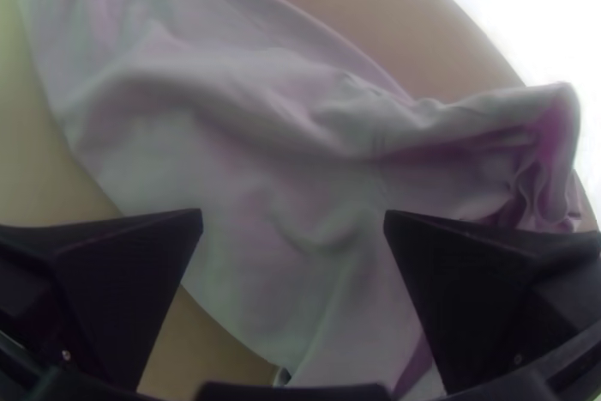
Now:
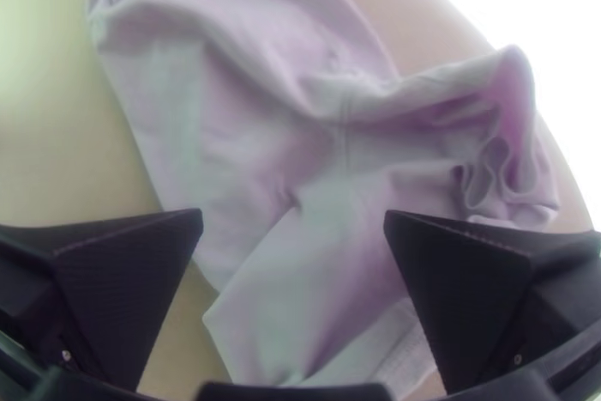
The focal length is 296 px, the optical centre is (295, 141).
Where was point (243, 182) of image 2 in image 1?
[142, 74]
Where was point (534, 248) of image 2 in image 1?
on the gripper
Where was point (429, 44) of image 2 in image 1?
out of view
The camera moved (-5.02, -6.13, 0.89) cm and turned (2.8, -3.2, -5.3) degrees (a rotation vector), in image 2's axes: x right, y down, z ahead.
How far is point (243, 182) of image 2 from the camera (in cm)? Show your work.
Same point in image 1: (142, 74)
Lens distortion: too large to triangulate
Depth by eye ≈ 15.2 cm
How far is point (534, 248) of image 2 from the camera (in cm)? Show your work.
Same point in image 1: it moves with the camera, so can't triangulate
Depth by eye ≈ 4.1 cm
